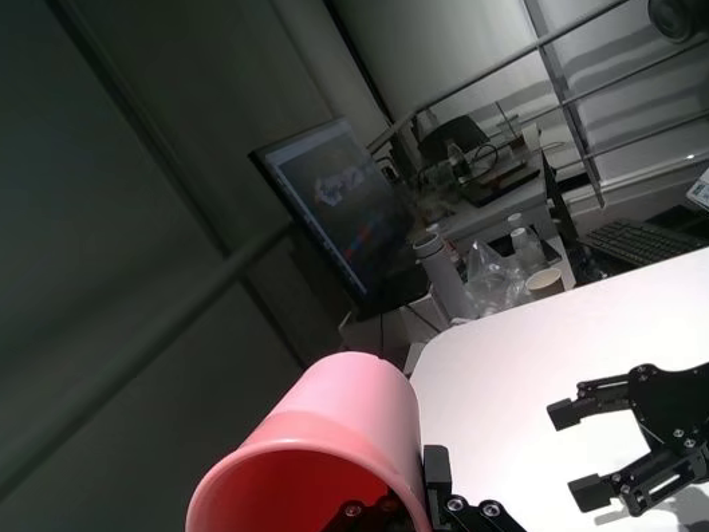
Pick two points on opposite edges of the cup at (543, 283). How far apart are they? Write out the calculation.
True span ~ 6.6 cm
Edge pixels: (527, 288), (561, 278)
Span in pixels = sqrt((561 - 527)**2 + (288 - 278)**2) = 35 px
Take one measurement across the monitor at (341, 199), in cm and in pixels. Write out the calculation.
True span ~ 36.2 cm
Edge pixels: (296, 136), (389, 267)
Span in pixels = sqrt((389 - 296)**2 + (267 - 136)**2) = 161 px
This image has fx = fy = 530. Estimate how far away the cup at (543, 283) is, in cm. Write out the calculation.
Depth = focal length * true span / span in pixels = 530 * 6.6 / 35 = 99.9 cm
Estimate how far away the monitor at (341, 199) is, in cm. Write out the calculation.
Depth = focal length * true span / span in pixels = 530 * 36.2 / 161 = 119.2 cm
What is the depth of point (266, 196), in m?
1.715
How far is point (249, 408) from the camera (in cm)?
124.1
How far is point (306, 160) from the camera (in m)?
1.131
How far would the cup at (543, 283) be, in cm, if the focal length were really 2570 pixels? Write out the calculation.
Depth = focal length * true span / span in pixels = 2570 * 6.6 / 35 = 484.6 cm
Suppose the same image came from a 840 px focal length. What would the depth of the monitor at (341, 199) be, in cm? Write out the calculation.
Depth = focal length * true span / span in pixels = 840 * 36.2 / 161 = 188.9 cm
